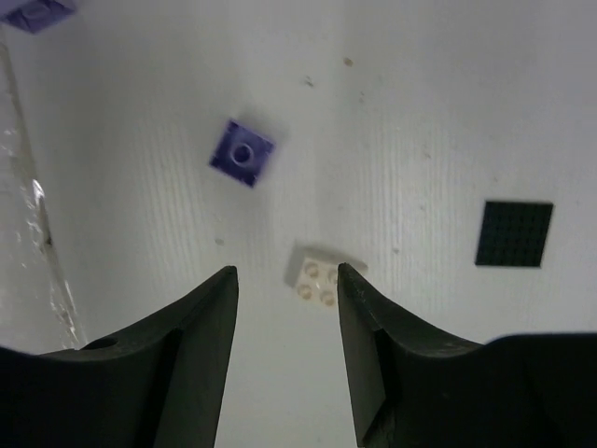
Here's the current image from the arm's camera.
From the fingertips, how far forward (along the gripper axis) is the lilac purple lego at x=241, y=154? Round it. Reply in plain English. -> Along the gripper's pointing direction, the lilac purple lego at x=241, y=154 lies ahead of the fingertips by 0.09 m.
Based on this wrist cam shot, is the lilac purple lego at x=241, y=154 left of where the TCP is now? -> yes
